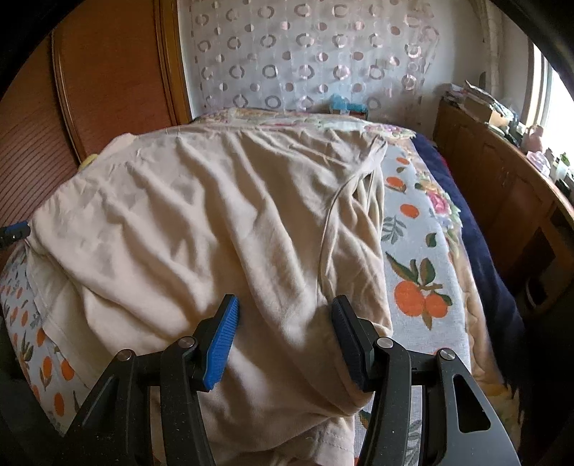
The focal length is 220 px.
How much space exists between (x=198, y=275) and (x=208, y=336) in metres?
0.064

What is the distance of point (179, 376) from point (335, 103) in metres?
1.987

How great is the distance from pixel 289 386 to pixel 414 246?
14.6 cm

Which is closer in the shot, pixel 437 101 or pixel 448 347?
pixel 448 347

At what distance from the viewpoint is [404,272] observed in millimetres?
150

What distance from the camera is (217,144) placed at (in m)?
0.273

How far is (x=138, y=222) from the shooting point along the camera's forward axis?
17.4 cm

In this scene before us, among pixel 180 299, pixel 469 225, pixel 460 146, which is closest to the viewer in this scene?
pixel 180 299

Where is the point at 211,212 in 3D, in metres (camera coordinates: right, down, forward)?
(-0.065, -0.027, 0.178)

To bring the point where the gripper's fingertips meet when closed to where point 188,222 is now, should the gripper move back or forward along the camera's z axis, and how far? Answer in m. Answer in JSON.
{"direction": "forward", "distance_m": 0.039}

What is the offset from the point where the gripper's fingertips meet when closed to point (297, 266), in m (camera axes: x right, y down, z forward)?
(0.004, -0.024, 0.003)

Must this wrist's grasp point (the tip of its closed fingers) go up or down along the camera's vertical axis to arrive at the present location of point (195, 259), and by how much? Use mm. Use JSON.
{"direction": "up", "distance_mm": 26}

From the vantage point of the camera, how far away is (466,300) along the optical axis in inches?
15.12

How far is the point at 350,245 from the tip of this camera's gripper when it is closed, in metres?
0.054

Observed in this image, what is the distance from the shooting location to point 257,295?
0.120 metres

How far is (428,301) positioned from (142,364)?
17.2 cm

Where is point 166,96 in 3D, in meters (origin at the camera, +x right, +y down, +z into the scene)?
(-0.716, -0.872, 0.946)

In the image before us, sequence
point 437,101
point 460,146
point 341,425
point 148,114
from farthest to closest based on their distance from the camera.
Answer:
point 437,101 → point 460,146 → point 148,114 → point 341,425

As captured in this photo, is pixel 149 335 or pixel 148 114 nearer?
pixel 149 335

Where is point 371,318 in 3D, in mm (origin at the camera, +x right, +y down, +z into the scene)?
(46, 40, 112)

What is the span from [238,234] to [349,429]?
138 mm

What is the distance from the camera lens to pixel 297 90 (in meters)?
1.611

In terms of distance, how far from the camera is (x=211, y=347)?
7.6cm

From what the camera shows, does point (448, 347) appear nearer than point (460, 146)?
Yes

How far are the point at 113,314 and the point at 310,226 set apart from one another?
151 millimetres

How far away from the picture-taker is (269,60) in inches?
55.72

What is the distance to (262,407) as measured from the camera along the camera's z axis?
0.288 feet
